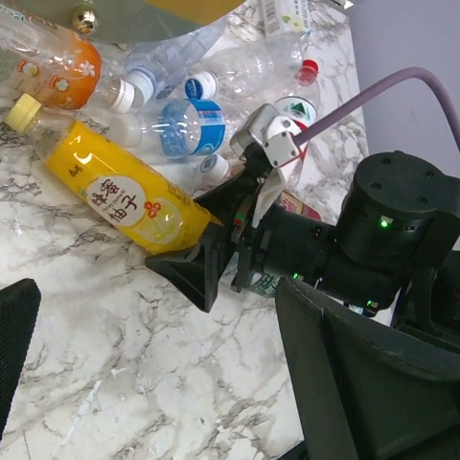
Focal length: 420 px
(1) After mirroring the image left-to-right, is the yellow bottle at x=148, y=208 on the right or left side?
Solution: right
(2) To slide the yellow bottle at x=148, y=208 to the nearest side edge of the photo, which way should it move, left or right?
Solution: left
